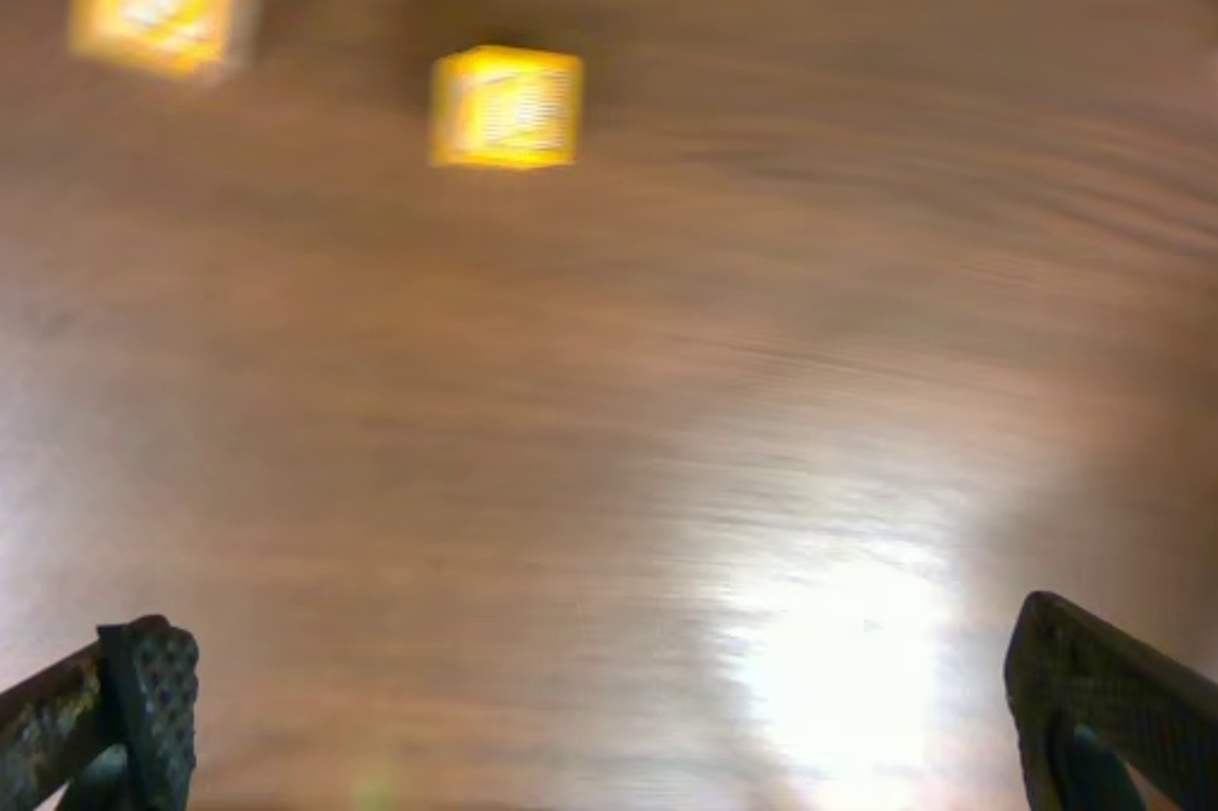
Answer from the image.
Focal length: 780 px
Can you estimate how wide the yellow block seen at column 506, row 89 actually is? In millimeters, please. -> 33 mm
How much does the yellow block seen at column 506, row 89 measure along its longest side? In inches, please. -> 2 in
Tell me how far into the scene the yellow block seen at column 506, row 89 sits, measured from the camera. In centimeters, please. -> 23 cm
